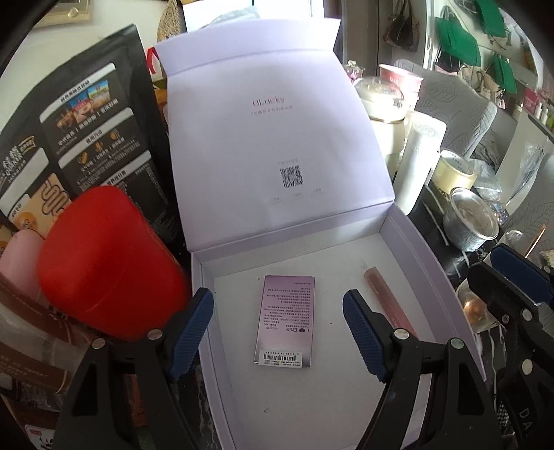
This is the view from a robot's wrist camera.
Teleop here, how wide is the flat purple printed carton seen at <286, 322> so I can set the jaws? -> 1.9 in
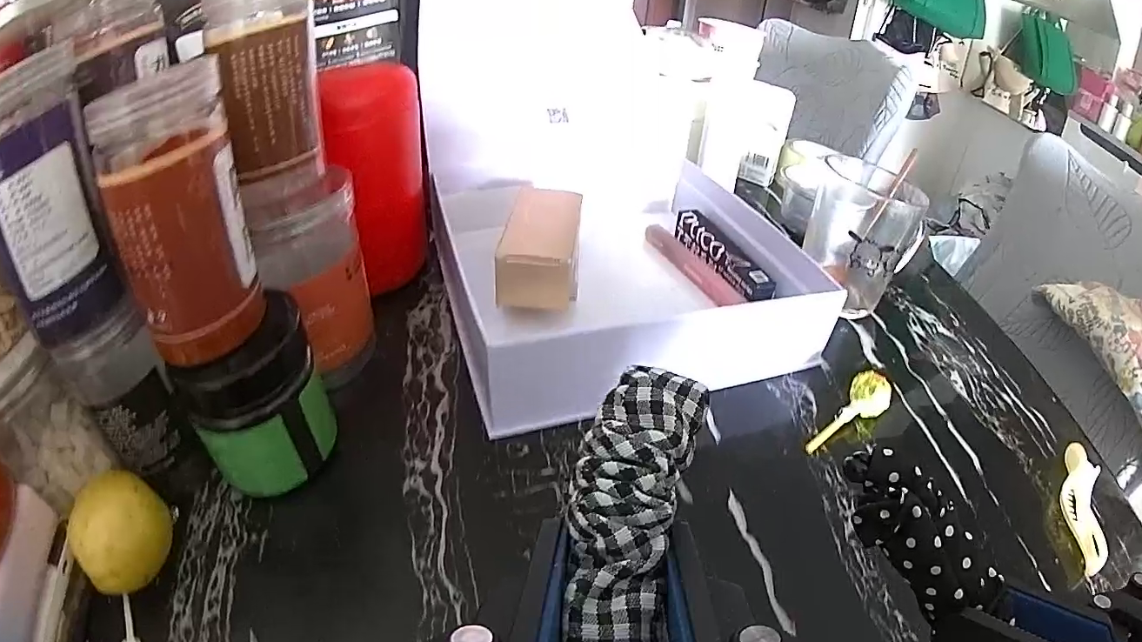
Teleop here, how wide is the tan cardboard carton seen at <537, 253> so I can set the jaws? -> 1.9 in
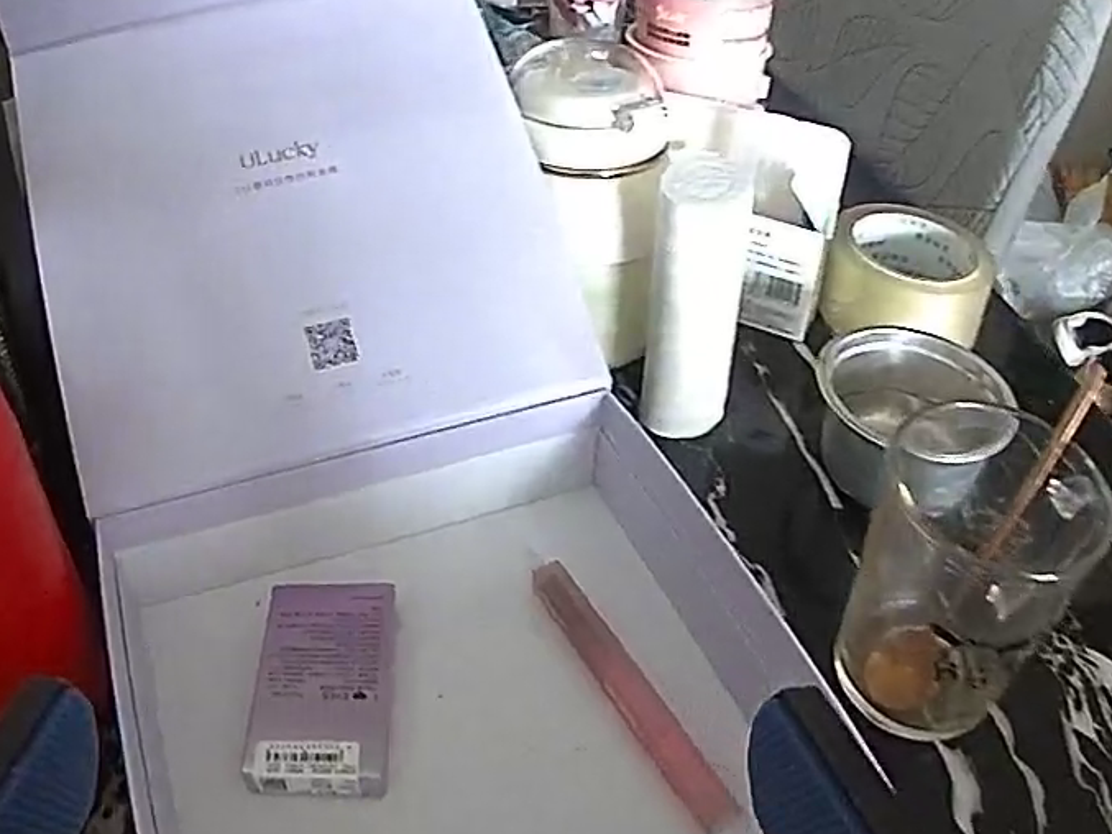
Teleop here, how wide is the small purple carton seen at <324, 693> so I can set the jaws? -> 2.1 in
